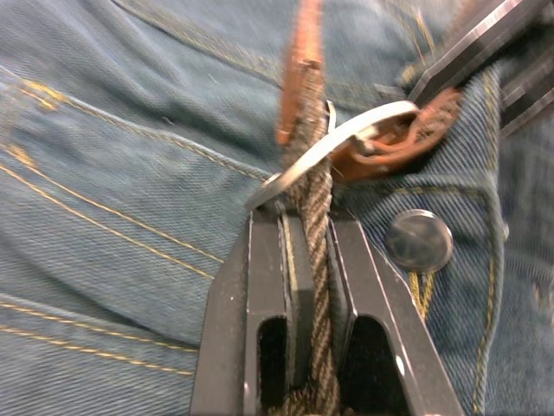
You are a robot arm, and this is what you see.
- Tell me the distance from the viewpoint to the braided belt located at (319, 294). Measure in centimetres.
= 6.4
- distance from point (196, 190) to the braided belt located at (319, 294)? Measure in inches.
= 2.2
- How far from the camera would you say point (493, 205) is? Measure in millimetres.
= 79
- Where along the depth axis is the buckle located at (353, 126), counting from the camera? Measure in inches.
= 3.0
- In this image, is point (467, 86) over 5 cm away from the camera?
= yes
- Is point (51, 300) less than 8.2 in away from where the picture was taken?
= yes
